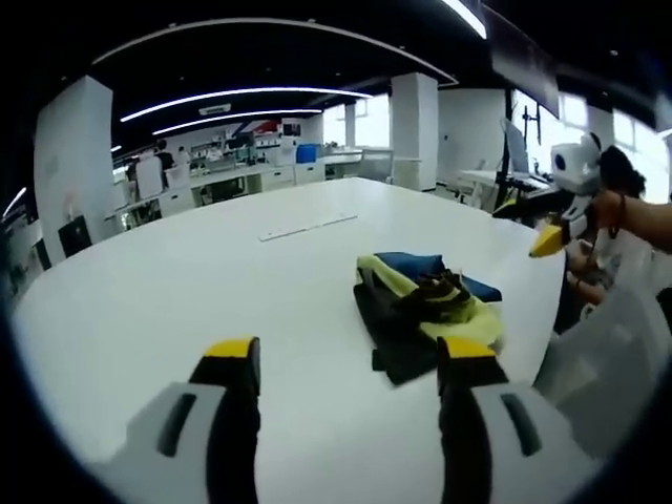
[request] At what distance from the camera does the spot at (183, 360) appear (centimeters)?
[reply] 19.9 centimeters
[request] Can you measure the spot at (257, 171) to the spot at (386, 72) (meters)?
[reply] 4.007 meters
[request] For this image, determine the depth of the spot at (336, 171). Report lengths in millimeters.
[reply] 3402 millimeters
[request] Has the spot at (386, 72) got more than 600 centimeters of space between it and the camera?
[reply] no
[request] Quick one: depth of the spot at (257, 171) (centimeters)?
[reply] 224.6 centimeters
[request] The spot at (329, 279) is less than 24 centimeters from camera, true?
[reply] no
